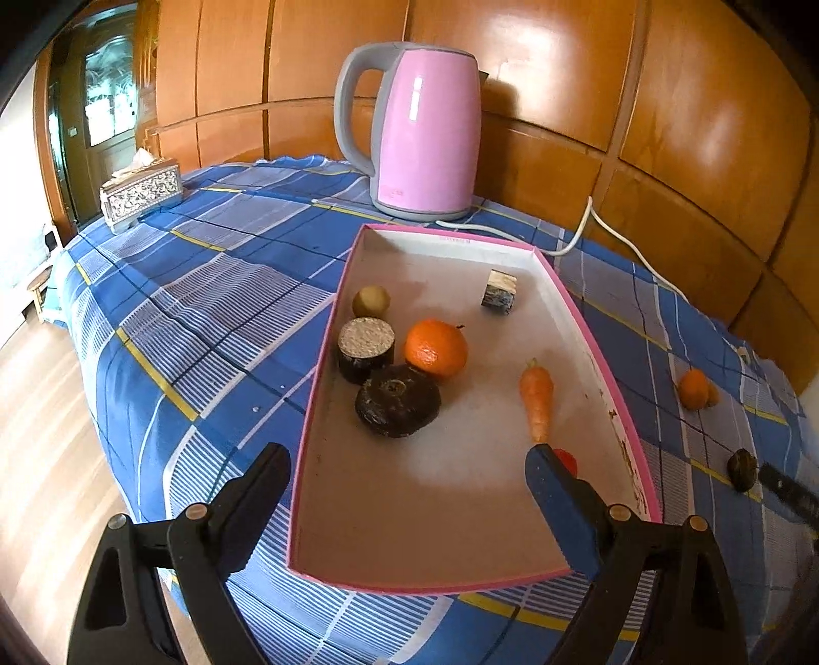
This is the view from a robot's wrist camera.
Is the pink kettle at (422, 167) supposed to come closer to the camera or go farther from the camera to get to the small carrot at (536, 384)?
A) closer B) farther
A
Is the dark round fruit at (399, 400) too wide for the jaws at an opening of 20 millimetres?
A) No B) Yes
B
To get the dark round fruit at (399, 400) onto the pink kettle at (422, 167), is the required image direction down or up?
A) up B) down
A
